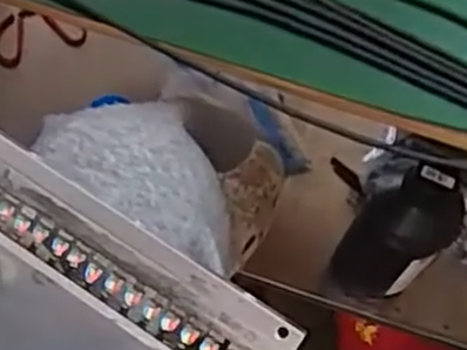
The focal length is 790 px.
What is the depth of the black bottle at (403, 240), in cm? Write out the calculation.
Endpoints: (333, 290), (457, 177)
Physical size: about 17.0 cm
Apparent size = sqrt((457 - 333)^2 + (290 - 177)^2) = 168 px
Depth = focal length * physical size / apparent size = 790 * 17.0 / 168 = 79.9 cm
